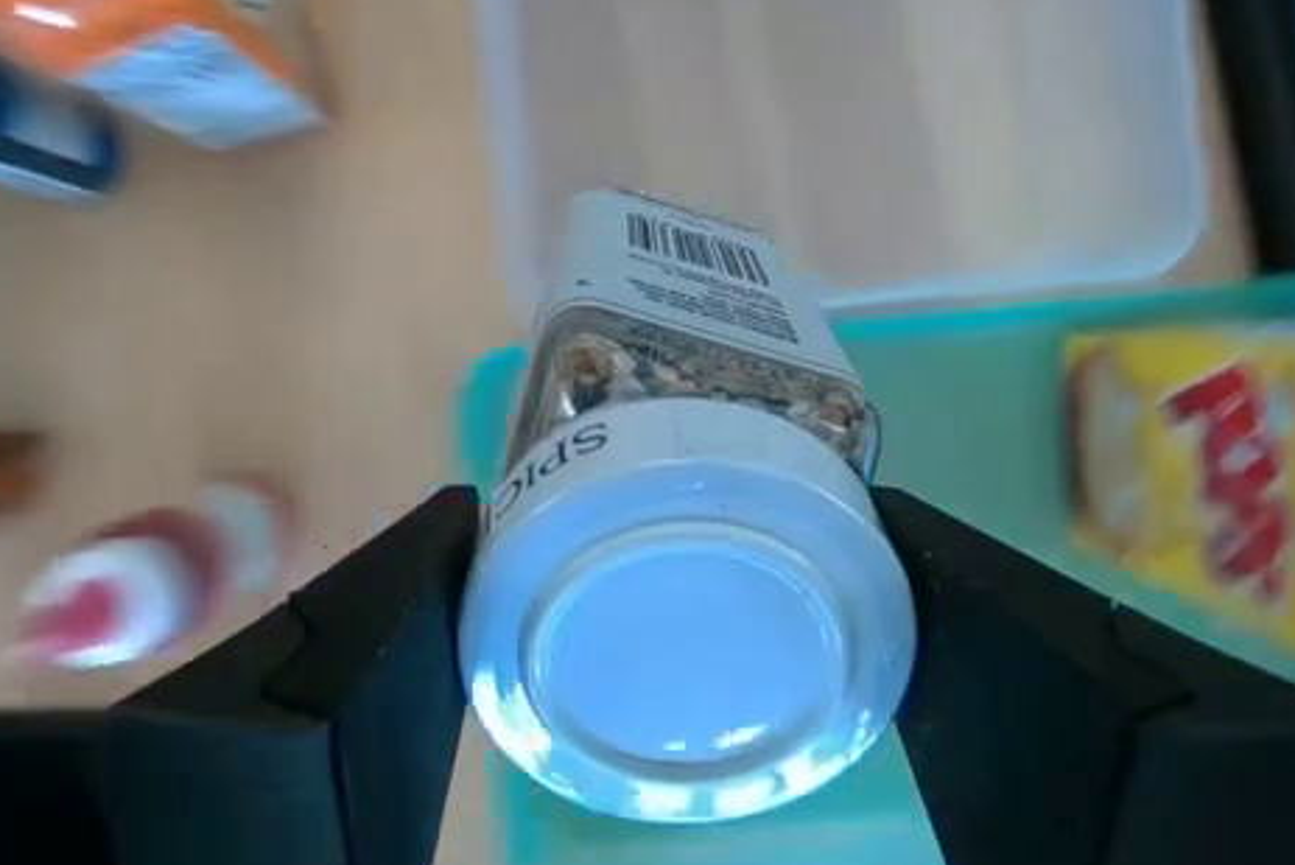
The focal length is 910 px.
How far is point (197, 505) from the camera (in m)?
0.253
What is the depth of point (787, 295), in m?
0.137
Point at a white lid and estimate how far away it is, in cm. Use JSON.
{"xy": [686, 634], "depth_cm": 8.5}
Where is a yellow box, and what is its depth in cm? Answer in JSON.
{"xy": [1276, 446], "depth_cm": 21.3}
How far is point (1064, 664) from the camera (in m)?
0.066
